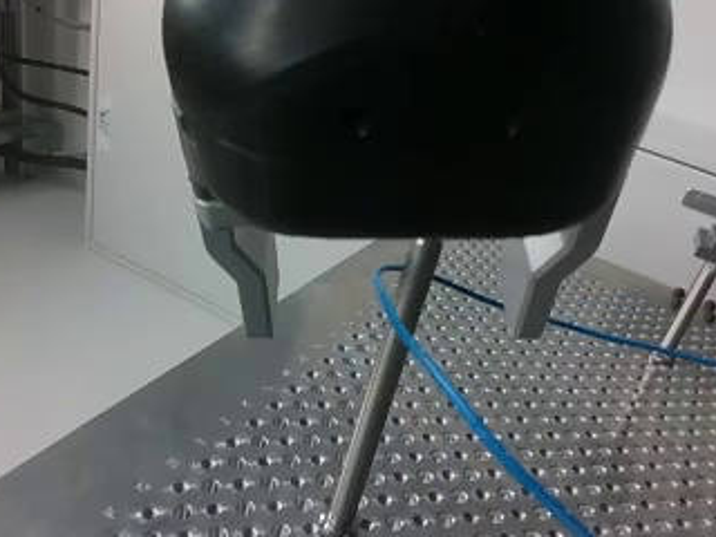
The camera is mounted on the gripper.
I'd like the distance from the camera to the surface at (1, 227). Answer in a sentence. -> Relative to the camera, the surface at (1, 227) sits at a depth of 173.1 cm.
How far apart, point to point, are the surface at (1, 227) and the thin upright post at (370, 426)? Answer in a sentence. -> The distance of the surface at (1, 227) from the thin upright post at (370, 426) is about 172.5 cm.
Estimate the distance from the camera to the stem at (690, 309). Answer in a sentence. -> The depth of the stem at (690, 309) is 52.2 cm.
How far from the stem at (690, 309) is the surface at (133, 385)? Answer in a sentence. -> Taking depth into account, the surface at (133, 385) and the stem at (690, 309) are 109.0 cm apart.
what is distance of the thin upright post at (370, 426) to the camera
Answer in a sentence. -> In this image, the depth of the thin upright post at (370, 426) is roughly 28.0 cm.
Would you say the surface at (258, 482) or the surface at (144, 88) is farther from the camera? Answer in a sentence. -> From the camera's viewpoint, the farther of the surface at (258, 482) and the surface at (144, 88) is the surface at (144, 88).
